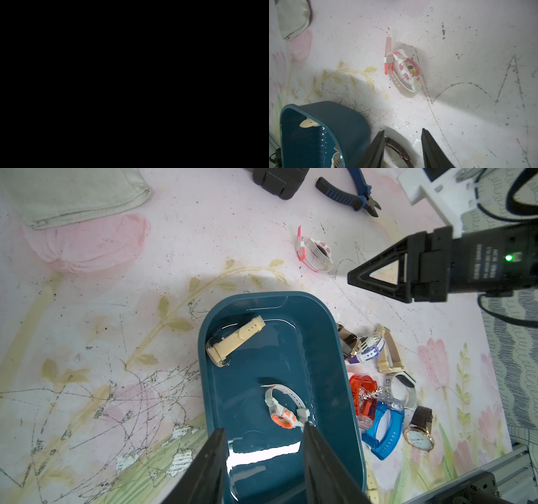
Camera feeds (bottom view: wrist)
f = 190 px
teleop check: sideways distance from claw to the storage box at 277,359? Probably 1.7 centimetres right.
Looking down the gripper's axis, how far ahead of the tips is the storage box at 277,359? 15.6 centimetres forward.
